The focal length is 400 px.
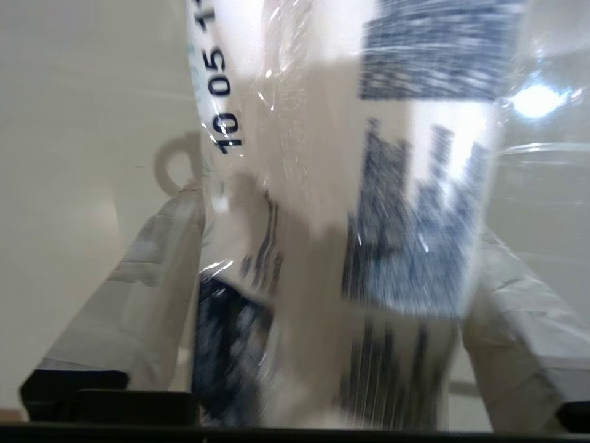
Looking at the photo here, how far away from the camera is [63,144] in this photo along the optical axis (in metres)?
0.206

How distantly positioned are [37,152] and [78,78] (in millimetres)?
48

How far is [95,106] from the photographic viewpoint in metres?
0.199

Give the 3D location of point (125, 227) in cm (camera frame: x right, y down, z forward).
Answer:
(-9.1, 0.3, 21.1)

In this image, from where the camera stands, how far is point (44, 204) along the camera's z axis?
0.709 feet

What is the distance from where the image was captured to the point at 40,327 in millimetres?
233

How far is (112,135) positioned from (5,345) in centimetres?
15.7

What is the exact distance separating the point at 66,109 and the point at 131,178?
0.048 metres

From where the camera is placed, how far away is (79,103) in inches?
7.89

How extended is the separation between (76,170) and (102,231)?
35 mm

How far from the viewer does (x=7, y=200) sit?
22.1 centimetres

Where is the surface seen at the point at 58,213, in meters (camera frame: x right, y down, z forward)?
(-0.130, -0.004, 0.215)

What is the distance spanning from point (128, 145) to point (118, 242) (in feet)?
0.171

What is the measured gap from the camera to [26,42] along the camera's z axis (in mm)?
201

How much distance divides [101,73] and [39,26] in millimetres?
41

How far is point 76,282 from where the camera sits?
22.2 cm

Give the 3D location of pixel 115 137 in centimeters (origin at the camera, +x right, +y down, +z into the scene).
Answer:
(-9.2, -4.3, 20.2)

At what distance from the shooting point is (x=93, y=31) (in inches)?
7.74
